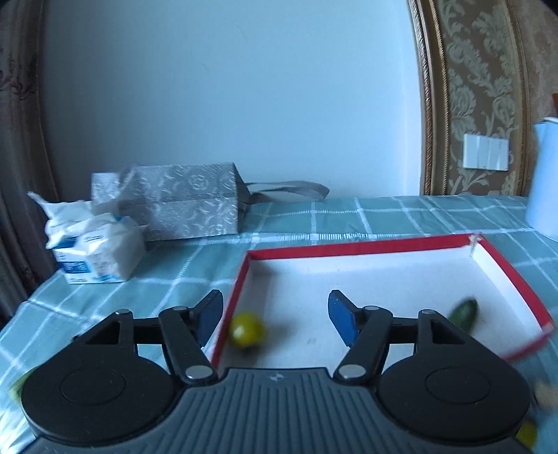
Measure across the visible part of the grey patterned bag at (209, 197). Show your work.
True span: about 11.5 cm
Endpoints: (208, 164), (211, 235)
Span in pixels = sqrt((211 - 208)^2 + (235 - 164)^2) = 71 px
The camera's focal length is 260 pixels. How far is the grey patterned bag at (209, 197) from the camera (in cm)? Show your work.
Distance from the camera = focal length * true span / span in pixels = 260 * 11.5 / 71 = 42.1 cm
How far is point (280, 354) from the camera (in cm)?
21.0
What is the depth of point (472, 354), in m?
0.055
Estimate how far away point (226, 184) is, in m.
0.408
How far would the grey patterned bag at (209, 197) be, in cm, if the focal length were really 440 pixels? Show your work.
Distance from the camera = focal length * true span / span in pixels = 440 * 11.5 / 71 = 71.3 cm
